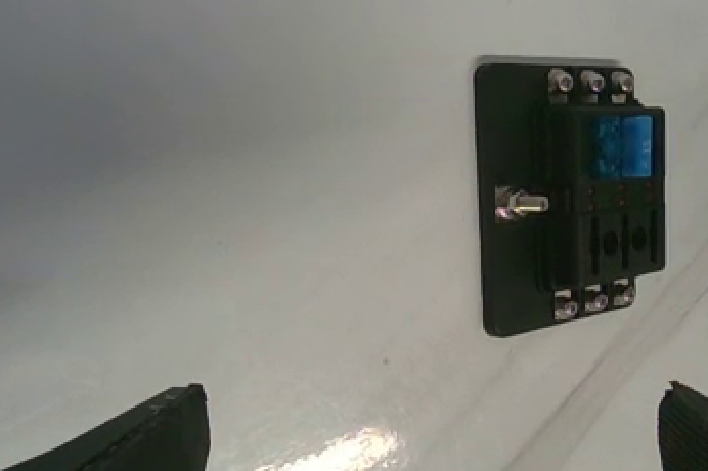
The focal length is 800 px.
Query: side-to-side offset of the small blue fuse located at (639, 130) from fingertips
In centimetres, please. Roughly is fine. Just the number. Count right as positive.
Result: 7
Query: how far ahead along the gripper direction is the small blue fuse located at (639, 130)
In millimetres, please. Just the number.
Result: 119
